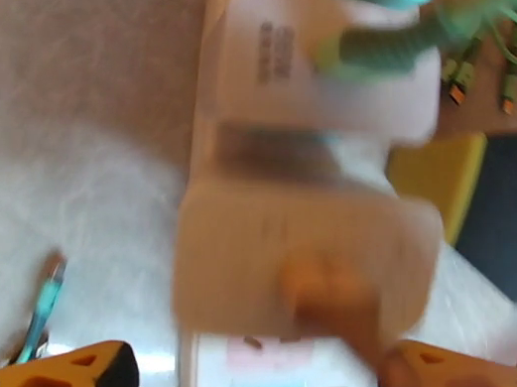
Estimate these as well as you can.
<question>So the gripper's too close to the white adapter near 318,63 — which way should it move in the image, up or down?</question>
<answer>down</answer>
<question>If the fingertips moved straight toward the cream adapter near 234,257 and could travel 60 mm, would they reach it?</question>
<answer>Yes</answer>
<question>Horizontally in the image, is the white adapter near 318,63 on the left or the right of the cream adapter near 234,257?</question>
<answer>right</answer>
